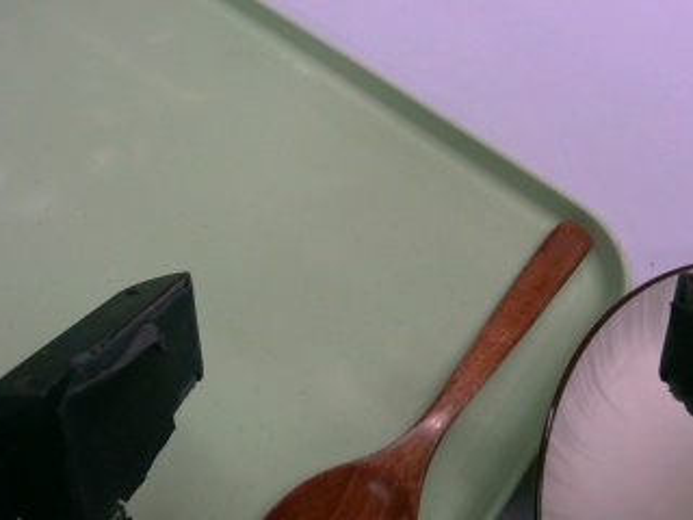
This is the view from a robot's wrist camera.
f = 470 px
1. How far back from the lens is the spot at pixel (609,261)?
0.174 metres
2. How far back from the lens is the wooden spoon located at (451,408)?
0.148 metres
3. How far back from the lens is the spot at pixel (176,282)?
0.081 metres
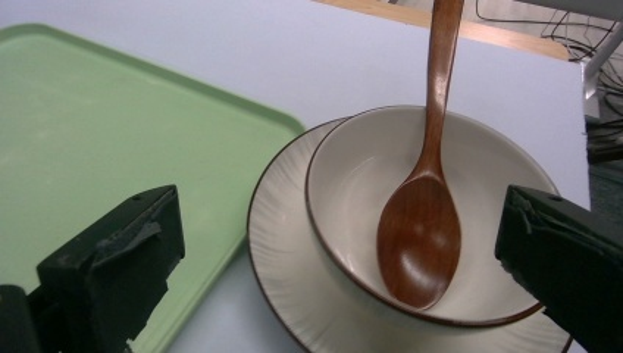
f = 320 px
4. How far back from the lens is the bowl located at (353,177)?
0.188 metres
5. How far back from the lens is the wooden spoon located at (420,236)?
0.164 metres
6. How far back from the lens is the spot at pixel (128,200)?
0.077 metres
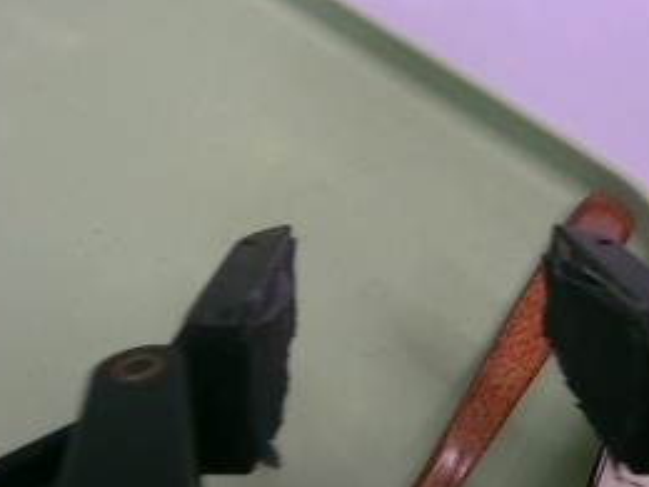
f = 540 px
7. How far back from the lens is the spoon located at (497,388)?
0.132 metres
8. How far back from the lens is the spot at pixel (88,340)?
0.152 metres
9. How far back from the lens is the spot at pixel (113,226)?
0.164 metres
